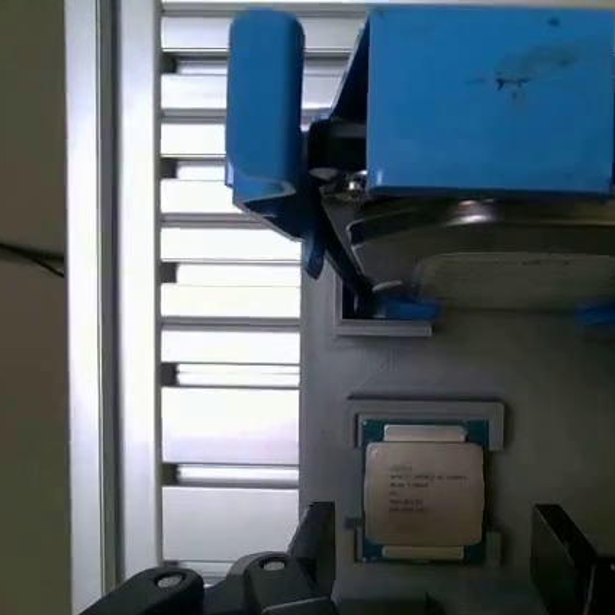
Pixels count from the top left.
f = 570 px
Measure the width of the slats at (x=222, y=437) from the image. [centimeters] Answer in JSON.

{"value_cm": 3}

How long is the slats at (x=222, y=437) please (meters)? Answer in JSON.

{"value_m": 0.05}

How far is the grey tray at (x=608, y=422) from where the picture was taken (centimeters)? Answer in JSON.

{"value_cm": 21}

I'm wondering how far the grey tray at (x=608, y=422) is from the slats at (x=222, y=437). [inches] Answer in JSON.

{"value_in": 6}

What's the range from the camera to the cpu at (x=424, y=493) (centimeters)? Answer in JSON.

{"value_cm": 20}

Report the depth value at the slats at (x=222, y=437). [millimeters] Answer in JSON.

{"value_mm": 221}

